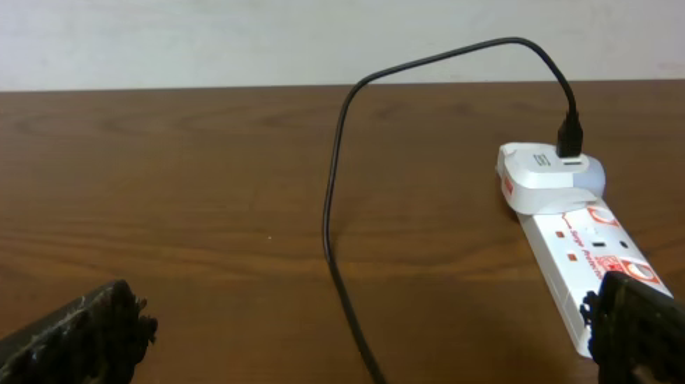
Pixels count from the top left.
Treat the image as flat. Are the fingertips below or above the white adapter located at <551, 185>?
below
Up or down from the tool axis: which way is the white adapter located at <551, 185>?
down
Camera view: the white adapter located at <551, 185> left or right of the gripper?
right
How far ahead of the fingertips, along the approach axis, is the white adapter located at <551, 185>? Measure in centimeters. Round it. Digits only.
21
